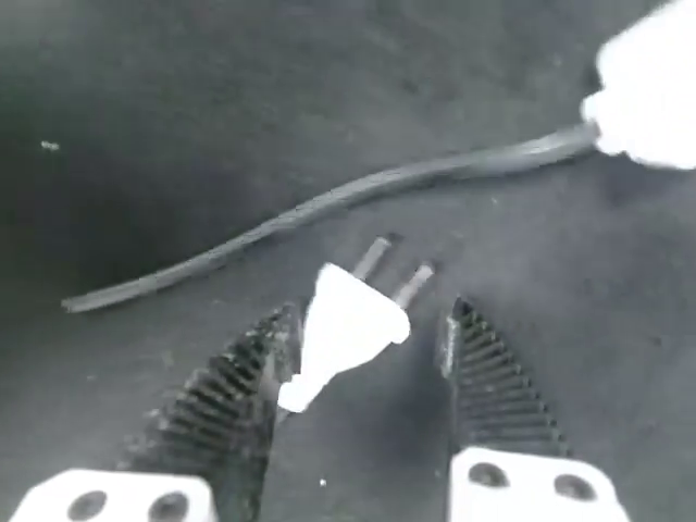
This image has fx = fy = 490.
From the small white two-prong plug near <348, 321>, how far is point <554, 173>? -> 6 centimetres.
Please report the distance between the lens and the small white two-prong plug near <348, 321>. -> 13 centimetres.
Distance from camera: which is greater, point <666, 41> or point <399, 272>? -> Point <399, 272>.
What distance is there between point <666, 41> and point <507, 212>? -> 5 centimetres.
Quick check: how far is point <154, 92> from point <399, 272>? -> 7 centimetres.
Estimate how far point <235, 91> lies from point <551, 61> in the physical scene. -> 7 centimetres.
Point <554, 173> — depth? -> 12 centimetres.
